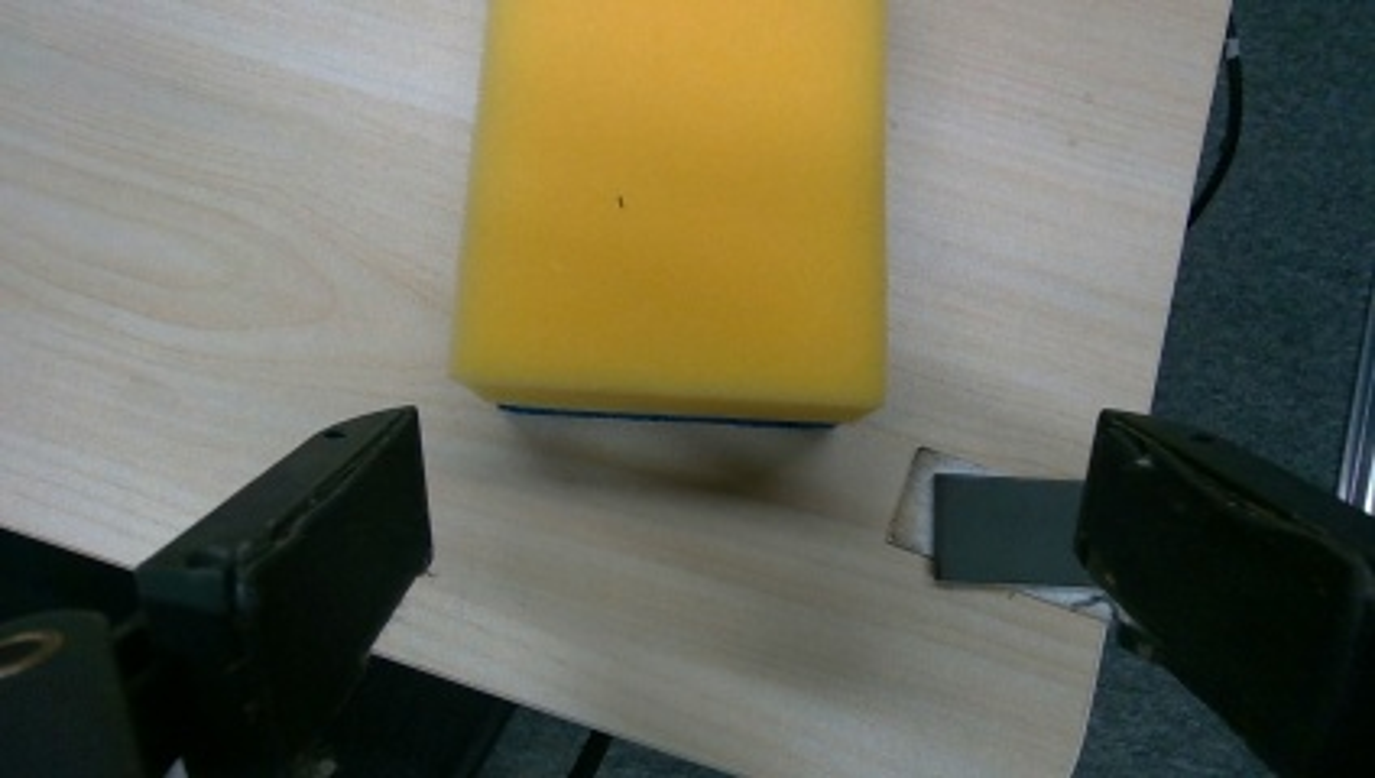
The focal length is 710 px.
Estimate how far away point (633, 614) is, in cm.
13.5
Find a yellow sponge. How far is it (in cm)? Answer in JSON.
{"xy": [669, 273], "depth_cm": 11.6}
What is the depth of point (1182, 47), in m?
0.158
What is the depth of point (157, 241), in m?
0.148
